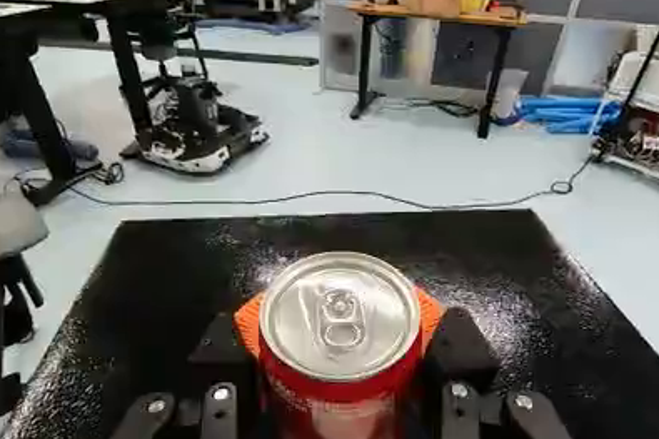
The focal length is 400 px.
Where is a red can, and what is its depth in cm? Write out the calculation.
Pixel: (337, 316)
Opposite edges: (268, 380), (411, 373)
Size in the image = √((411 − 268)² + (380 − 373)²) = 143 px
Physical size ≈ 4.7 cm
Distance = focal length × physical size ÷ size in the image = 400 × 4.7 ÷ 143 = 13.1 cm
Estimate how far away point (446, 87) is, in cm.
300.3
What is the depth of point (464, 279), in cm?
36.8
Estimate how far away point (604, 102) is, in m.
2.336
